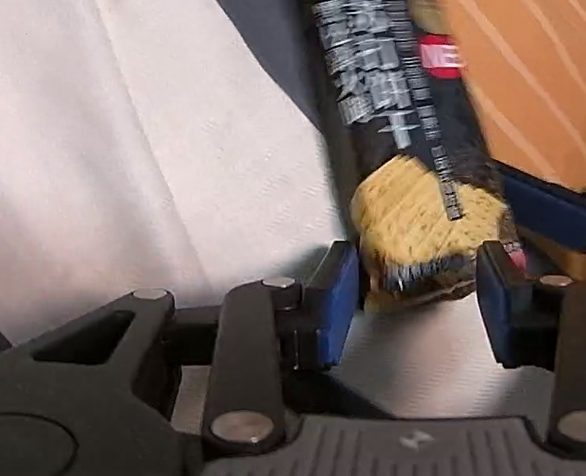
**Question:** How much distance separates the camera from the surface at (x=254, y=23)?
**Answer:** 17.0 cm.

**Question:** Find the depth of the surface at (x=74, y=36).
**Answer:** 15.2 cm.

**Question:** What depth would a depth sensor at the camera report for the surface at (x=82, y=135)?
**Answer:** 14.7 cm.

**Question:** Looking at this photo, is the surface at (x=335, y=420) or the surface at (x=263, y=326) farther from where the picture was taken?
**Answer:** The surface at (x=263, y=326).

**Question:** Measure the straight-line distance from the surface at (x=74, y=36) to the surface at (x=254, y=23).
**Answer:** 5.5 cm.

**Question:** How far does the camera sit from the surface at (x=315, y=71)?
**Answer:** 17.0 cm.

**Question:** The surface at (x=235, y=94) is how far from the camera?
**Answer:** 16.4 cm.

